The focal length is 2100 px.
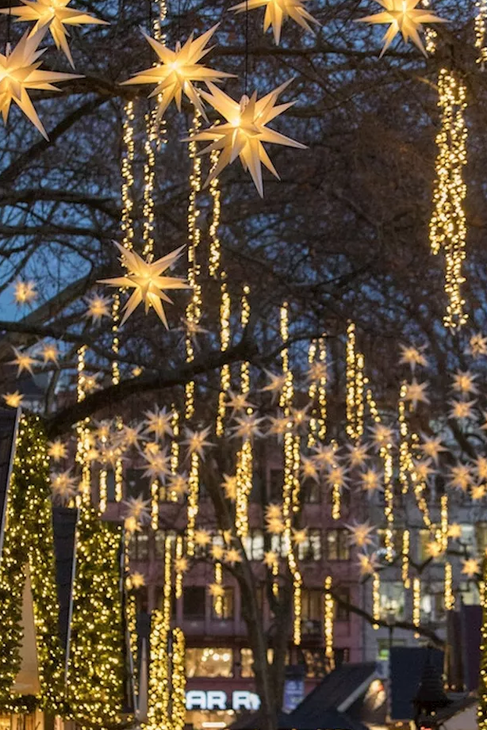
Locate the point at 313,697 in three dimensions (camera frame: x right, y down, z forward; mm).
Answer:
(1926, 9074, 57113)

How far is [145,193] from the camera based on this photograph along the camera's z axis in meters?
25.4

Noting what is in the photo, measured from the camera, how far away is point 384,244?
26876 mm

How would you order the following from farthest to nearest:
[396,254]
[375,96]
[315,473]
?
1. [315,473]
2. [396,254]
3. [375,96]

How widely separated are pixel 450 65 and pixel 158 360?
51.8 feet

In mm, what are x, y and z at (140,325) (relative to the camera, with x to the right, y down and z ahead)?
(-1532, -589, 31456)

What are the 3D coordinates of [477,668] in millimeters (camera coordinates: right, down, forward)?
(5089, 6581, 45418)

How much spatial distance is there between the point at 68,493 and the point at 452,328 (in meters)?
8.04

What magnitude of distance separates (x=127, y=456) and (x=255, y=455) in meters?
3.32

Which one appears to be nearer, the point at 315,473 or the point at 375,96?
the point at 375,96

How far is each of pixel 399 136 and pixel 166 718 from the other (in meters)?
35.1

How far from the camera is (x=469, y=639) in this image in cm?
4670

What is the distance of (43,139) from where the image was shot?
2390 centimetres

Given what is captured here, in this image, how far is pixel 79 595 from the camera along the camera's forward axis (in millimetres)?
33028

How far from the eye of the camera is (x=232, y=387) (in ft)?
143

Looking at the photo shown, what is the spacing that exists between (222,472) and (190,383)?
679 inches

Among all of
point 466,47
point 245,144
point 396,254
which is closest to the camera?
point 245,144

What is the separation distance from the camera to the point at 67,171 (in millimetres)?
29016

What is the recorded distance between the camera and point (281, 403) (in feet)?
133

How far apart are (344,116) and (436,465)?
71.1 ft

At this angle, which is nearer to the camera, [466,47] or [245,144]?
[245,144]

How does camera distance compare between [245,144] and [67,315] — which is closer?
[245,144]

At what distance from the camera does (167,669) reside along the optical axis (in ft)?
193
